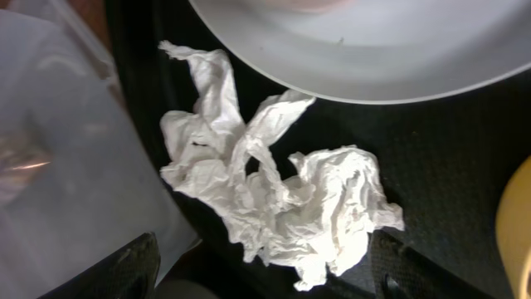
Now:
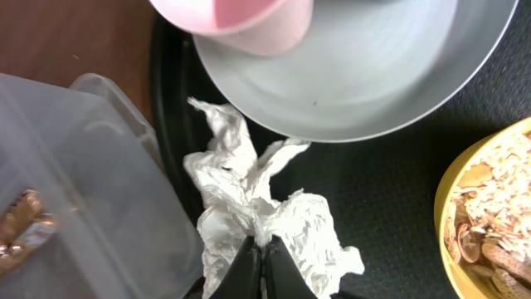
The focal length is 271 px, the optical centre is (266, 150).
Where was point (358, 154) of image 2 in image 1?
[392, 121]
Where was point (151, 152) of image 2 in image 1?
[119, 100]
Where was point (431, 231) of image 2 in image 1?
[476, 229]
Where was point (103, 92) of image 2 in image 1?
[53, 18]
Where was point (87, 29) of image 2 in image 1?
out of view
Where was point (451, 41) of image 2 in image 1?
out of view
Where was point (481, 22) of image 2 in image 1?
out of view
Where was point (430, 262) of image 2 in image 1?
[466, 264]
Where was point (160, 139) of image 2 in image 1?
[126, 85]
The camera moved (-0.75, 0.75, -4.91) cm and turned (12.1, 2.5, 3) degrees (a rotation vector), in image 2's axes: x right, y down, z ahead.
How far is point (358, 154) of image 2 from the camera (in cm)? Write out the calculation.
Match in image 1: (392, 121)
Lens distortion: small
With the camera's turn undone = (392, 121) rotated by (-12.1, -2.5, -3) degrees = (377, 172)
Parallax in x = 377 − 358 = 19 px
Pixels from centre = 377 − 266 = 111 px
Depth = (focal length × move right − pixels from centre × move ahead) / parallax = (271 × (-0.75) − 111 × (-4.91)) / 19 = (-203.25 − (-545.01)) / 19 = 341.76 / 19 = 18.0 cm
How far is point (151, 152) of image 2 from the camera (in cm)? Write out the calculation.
Match in image 1: (119, 100)
Lens distortion: small
With the camera's turn undone = (119, 100) rotated by (-12.1, -2.5, -3) degrees = (104, 165)
Parallax in x = 104 − 151 = -47 px
Pixels from centre = 104 − 266 = -162 px
Depth = (focal length × move right − pixels from centre × move ahead) / parallax = (271 × (-0.75) − (-162) × (-4.91)) / (-47) = (-203.25 − 795.42) / (-47) = -998.67 / (-47) = 21.2 cm
